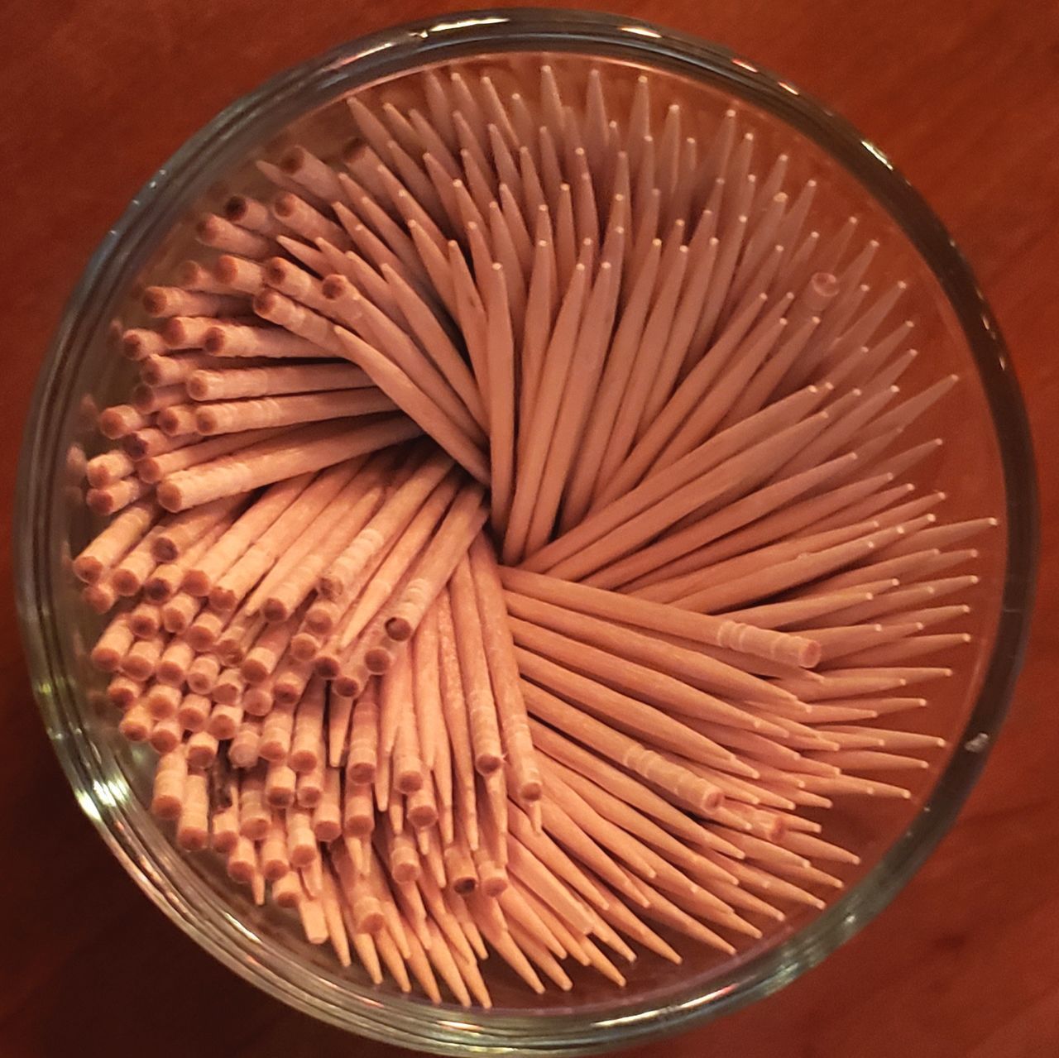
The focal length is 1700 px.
Tell me the distance from the viewpoint to the bowl rim located at column 170, row 208. -> 12.4 centimetres.
Tell me the distance from the viewpoint to pixel column 901, row 549. -> 12.6 centimetres.
Tell me the distance from the viewpoint to pixel column 812, row 573. -> 12.3 centimetres.
